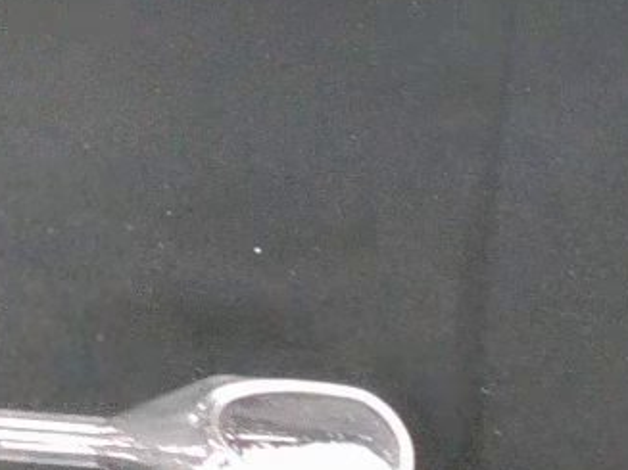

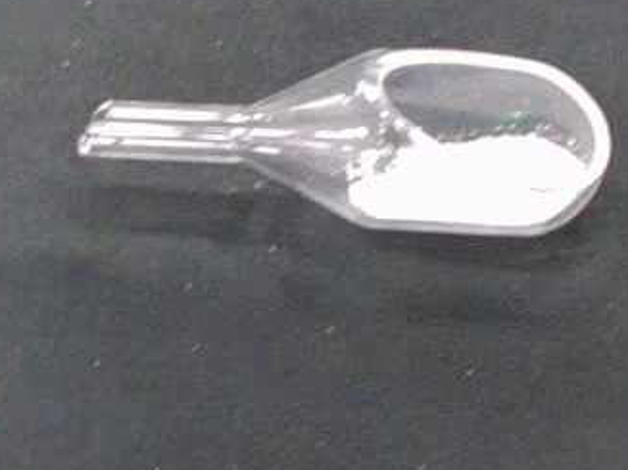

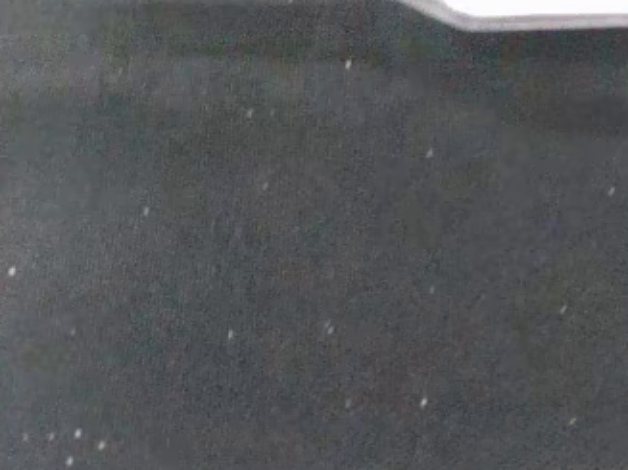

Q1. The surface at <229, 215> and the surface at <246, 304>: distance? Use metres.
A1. 0.016 m

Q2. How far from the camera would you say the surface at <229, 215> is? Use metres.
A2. 0.181 m

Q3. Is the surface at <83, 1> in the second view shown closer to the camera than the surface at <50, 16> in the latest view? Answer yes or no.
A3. No

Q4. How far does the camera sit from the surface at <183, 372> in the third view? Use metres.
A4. 0.168 m

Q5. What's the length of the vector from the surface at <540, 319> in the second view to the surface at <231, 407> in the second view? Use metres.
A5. 0.060 m

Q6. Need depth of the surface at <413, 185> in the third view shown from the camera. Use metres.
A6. 0.179 m

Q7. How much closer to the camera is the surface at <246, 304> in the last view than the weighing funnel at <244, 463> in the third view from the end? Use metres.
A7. 0.096 m

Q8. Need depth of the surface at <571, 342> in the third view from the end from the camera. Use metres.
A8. 0.301 m

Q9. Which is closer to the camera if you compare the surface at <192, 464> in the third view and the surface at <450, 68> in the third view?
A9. The surface at <192, 464> in the third view

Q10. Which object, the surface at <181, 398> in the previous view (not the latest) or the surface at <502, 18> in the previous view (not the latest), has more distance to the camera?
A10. The surface at <502, 18> in the previous view (not the latest)

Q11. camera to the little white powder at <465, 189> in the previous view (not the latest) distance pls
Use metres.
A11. 0.228 m

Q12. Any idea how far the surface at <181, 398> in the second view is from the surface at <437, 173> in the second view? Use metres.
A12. 0.065 m

